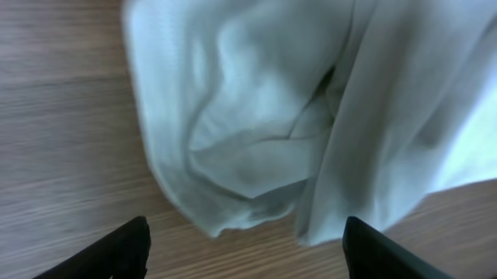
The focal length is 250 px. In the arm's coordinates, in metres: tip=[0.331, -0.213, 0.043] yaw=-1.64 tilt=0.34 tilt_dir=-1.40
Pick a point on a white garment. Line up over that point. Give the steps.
White garment: pixel (258, 149)
Spot straight below the gripper: (217, 168)
Offset right in the image ≈ 0.025 m
Offset up in the image ≈ 0.008 m
Image right, in the arm's axes = (cos(yaw), sin(yaw)) = (cos(-1.64), sin(-1.64)) = (-0.069, -0.998)
Image up, in the arm's axes = (-sin(yaw), cos(yaw)) = (0.998, -0.069)
Move = offset right × image right + offset up × image up = 0.025 × (-0.069, -0.998) + 0.008 × (0.998, -0.069) = (0.006, -0.026) m
Target = tip + move = (0.331, -0.213) + (0.006, -0.026) = (0.337, -0.239) m
Distance to move = √(0.006² + (-0.026)²) = 0.027 m
Already lined up (within 0.02 m)? 0.027 ≥ 0.02, so no
